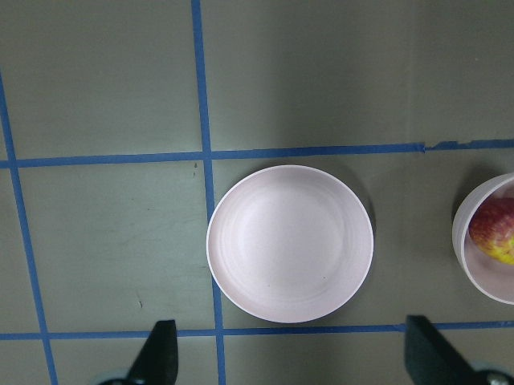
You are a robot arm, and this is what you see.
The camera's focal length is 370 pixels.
Poking the apple so it moves away from the image's vertical centre line: left or right side?
left
If x were measured leftward from the right edge, which of the apple and the image centre would have the higher x, the object or the centre?
the centre
